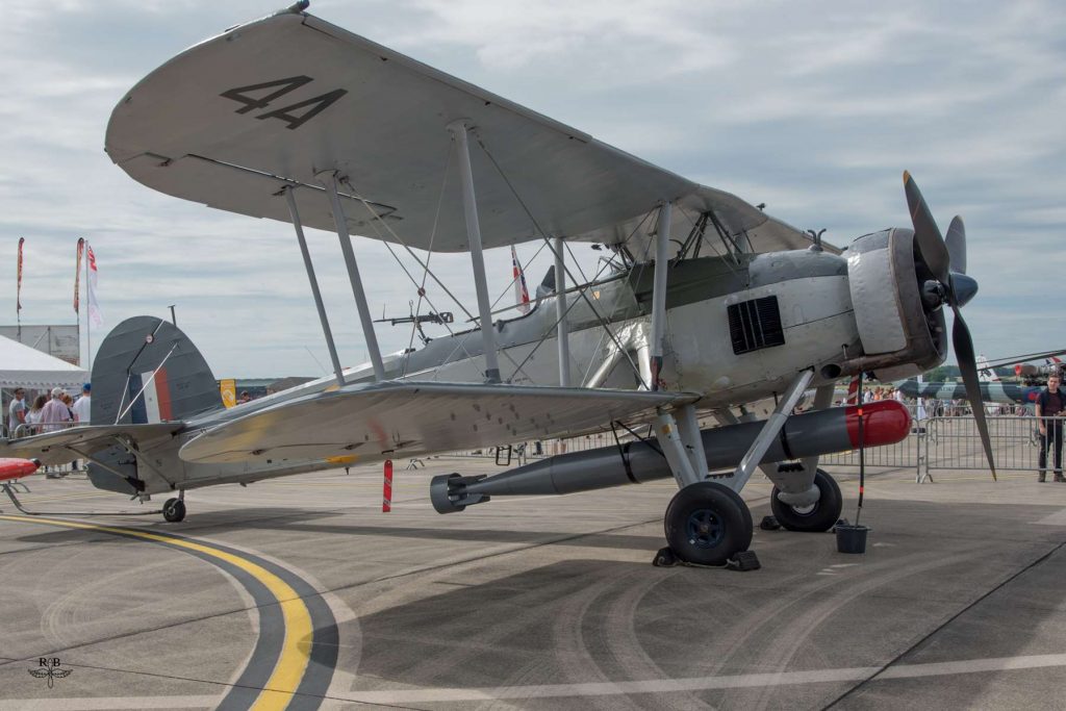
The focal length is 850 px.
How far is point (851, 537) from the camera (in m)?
7.023
